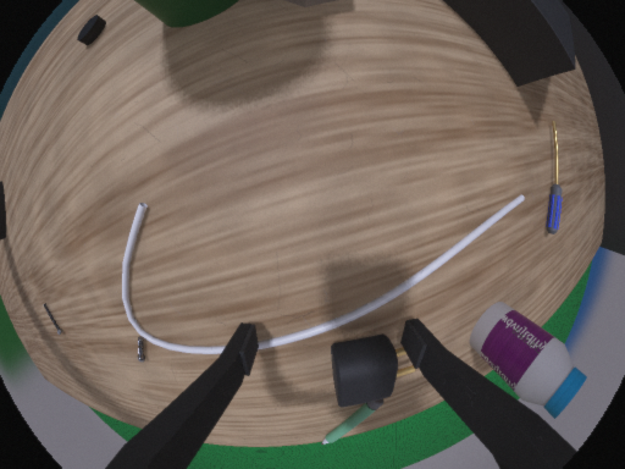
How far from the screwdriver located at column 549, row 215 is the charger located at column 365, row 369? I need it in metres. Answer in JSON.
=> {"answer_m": 0.189}
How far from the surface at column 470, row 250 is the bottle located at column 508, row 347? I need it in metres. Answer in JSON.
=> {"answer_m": 0.071}
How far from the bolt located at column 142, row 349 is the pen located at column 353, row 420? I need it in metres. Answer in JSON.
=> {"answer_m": 0.159}
